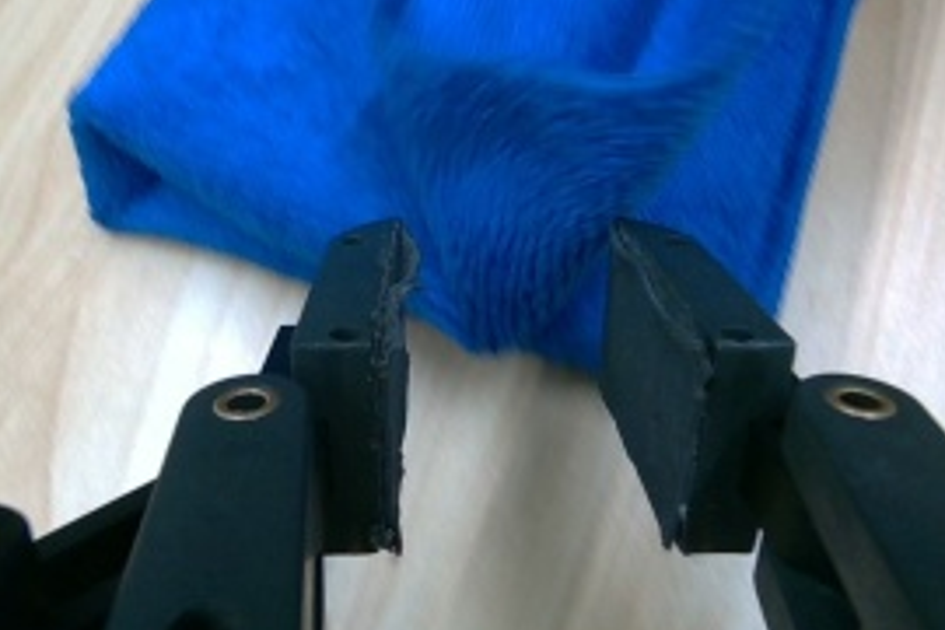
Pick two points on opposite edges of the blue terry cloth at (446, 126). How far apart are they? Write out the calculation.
Real size ≈ 15.4 cm
Edge pixels: (71, 126), (820, 126)
Size in the image = 820 - 71 = 749 px
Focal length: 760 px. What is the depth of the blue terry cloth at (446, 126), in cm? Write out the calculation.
Distance = focal length · real size / size in the image = 760 · 15.4 / 749 = 15.6 cm
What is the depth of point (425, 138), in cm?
13.9
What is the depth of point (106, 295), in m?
0.16
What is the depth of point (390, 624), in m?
0.12
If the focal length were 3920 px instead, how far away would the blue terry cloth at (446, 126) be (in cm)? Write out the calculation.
Distance = focal length · real size / size in the image = 3920 · 15.4 / 749 = 80.6 cm
